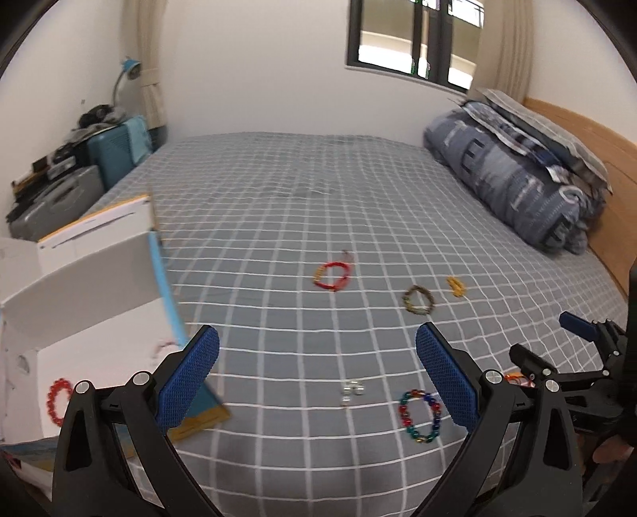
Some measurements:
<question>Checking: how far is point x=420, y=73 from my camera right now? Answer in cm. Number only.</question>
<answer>99.8</answer>
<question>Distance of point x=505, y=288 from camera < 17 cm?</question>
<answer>nope</answer>
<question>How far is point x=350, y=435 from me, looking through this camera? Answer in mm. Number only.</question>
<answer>213</answer>
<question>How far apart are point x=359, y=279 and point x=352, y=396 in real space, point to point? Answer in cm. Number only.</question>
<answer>20.8</answer>
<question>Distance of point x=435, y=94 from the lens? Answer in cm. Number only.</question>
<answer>96.6</answer>
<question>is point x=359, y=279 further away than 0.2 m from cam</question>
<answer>yep</answer>
